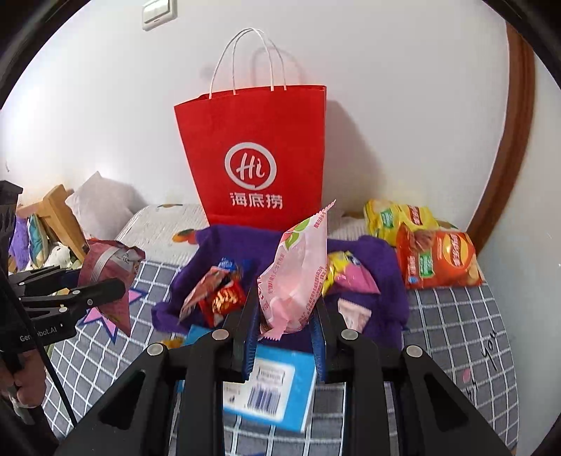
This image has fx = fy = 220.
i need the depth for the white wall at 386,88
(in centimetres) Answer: 29.2cm from the camera.
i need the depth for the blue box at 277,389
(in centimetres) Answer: 17.6cm from the camera.
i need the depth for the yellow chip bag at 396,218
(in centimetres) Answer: 37.4cm from the camera.
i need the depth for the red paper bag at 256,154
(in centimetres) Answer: 29.9cm from the camera.
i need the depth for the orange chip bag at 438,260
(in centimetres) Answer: 29.9cm from the camera.
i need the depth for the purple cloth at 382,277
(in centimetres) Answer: 30.9cm from the camera.
